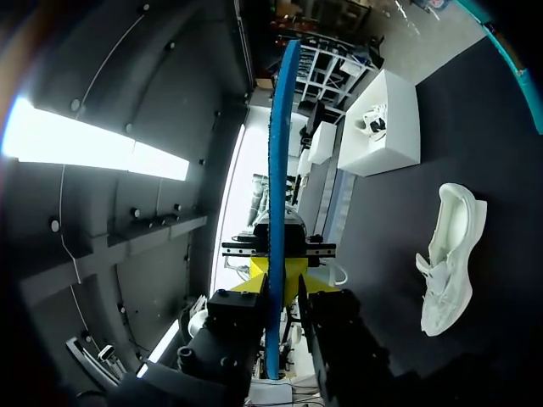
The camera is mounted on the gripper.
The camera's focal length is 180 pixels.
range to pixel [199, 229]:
4.76 metres
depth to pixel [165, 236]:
2.72 metres
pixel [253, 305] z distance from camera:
0.07 metres
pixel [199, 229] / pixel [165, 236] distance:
2.06 metres
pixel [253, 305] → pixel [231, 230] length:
5.00 metres
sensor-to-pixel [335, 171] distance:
1.25 metres
